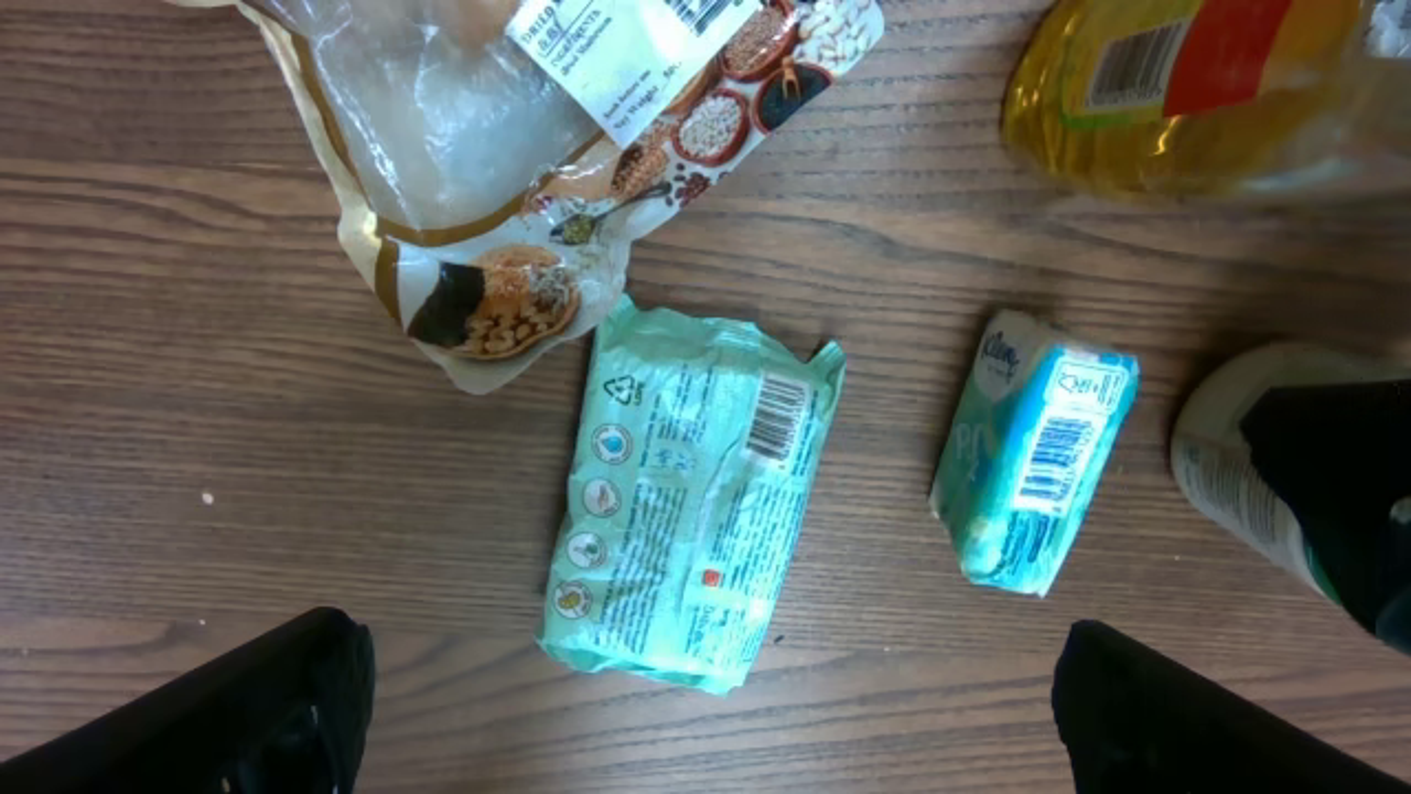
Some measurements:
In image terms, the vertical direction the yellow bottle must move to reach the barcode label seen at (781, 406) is down.
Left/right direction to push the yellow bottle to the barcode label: left.
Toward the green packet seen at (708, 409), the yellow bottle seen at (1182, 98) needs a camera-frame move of 0.092 m left, 0.061 m down and 0.080 m forward.
